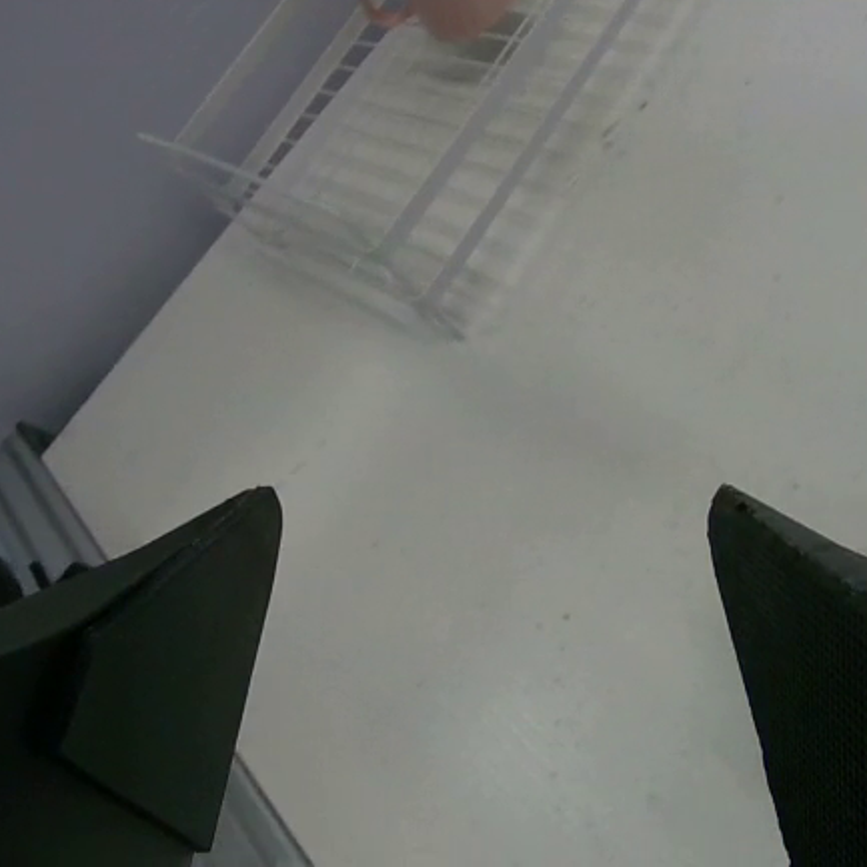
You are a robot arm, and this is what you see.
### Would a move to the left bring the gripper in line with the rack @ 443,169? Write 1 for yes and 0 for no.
1

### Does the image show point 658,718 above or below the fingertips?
In the image, point 658,718 is below the fingertips.

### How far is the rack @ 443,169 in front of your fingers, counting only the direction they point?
Something like 0.315 meters.

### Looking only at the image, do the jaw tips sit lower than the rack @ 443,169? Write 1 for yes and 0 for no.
1.

